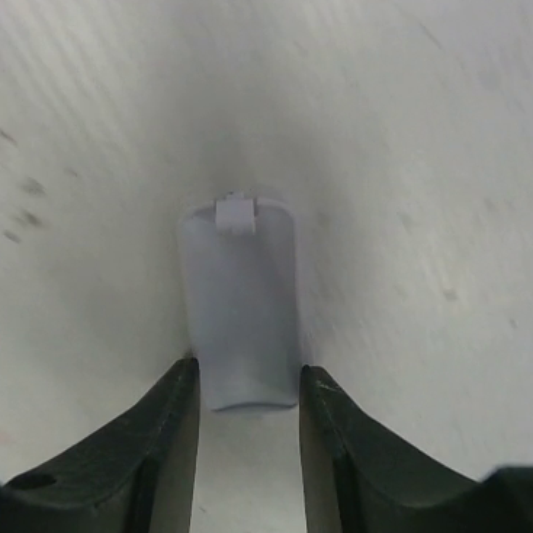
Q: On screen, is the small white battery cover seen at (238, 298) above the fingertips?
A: yes
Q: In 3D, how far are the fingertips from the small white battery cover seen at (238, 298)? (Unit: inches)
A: 0.9
